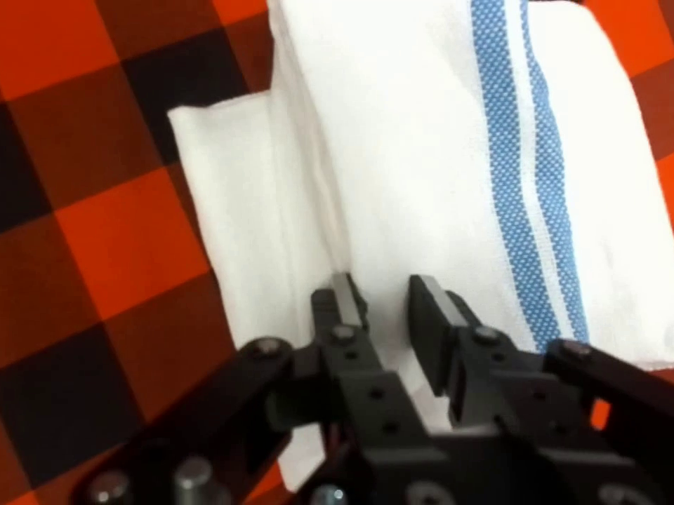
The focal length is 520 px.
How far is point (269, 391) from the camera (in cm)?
10.8
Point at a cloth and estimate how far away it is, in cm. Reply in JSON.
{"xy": [341, 186], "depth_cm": 15.5}
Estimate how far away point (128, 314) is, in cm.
17.8
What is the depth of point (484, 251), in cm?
16.0
